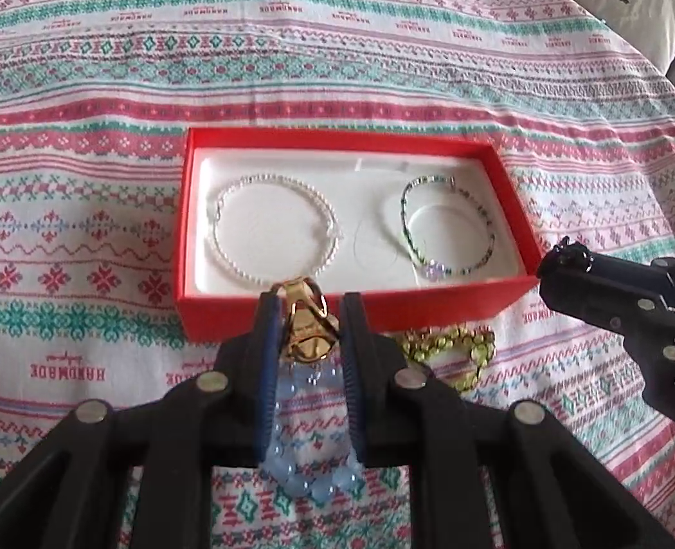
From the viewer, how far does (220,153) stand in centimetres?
19.0

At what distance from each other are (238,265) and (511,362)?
0.173m

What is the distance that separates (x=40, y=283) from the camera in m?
0.161

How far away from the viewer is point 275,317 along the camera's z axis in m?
0.109

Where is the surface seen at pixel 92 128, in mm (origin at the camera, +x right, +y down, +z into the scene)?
(-160, -90, 208)

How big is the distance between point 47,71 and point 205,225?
0.192 metres

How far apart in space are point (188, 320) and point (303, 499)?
0.103 metres

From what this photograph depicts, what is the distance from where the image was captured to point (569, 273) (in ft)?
0.463

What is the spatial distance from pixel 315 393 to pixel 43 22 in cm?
39.2

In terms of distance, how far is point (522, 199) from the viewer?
279 mm

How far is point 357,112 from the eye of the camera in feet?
0.906

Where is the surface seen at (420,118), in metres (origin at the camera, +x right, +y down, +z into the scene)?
(0.068, -0.122, 0.294)

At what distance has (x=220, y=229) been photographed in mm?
179

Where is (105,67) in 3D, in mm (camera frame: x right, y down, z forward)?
(-169, -144, 221)

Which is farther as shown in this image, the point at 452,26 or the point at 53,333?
the point at 452,26

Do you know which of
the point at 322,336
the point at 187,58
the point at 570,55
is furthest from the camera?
the point at 570,55

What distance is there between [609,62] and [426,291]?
0.475 metres

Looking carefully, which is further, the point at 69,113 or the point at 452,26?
the point at 452,26

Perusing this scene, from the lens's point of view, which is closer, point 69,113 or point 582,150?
point 69,113

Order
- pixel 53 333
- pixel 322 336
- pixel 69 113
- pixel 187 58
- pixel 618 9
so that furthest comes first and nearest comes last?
pixel 618 9
pixel 187 58
pixel 69 113
pixel 53 333
pixel 322 336

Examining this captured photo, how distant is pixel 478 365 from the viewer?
212 millimetres

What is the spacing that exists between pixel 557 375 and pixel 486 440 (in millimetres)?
198

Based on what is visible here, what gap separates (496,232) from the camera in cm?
21.5
